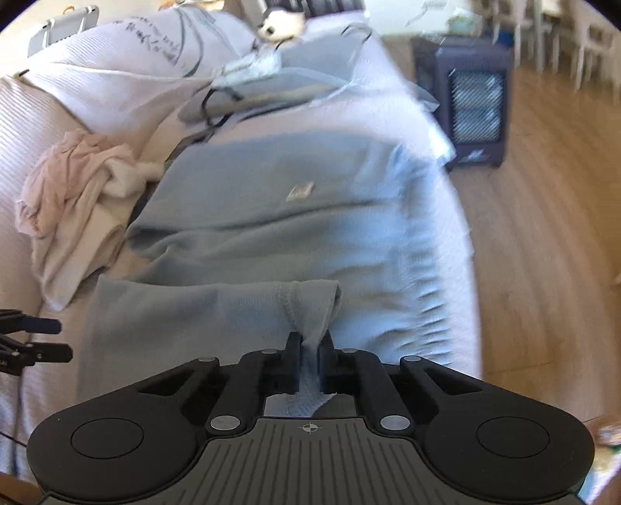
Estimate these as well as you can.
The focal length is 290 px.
quick q: the wooden floor at pixel (543,233) under 300 mm from the cam?
Answer:
Nope
Between point (139,429) and point (127,88), which is nearer the lens?
Answer:
point (139,429)
When you look at this picture and think about how far things are from the camera, which would you say is nearer, point (247,109) or the dark space heater at pixel (470,105)?
Answer:
point (247,109)
Find the distance between point (368,237) and the dark space heater at pixel (470,105). Use mm. Roughly is fine. Just the number.
Answer:
753
Based on this photo, what's the distance between point (139,429) and the wooden floor at pixel (543,233)? Use mm. Roughly is fine. Just the number.
Answer:
881
Guess how far point (102,346) is from the lens. Use mm. Roughly is fine. Just the number.
Answer:
188
